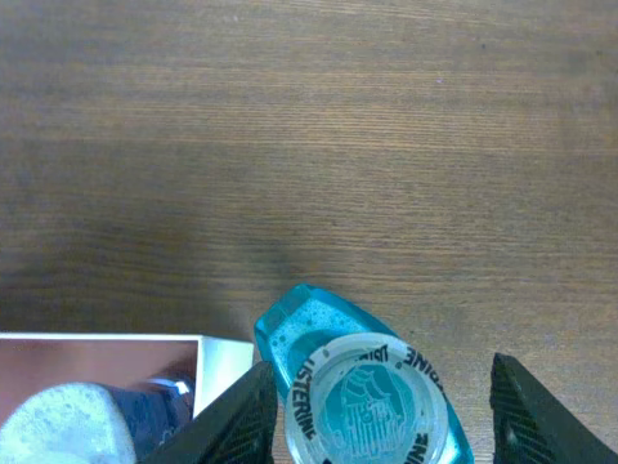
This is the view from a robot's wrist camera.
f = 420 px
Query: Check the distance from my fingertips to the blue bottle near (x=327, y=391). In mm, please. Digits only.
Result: 10
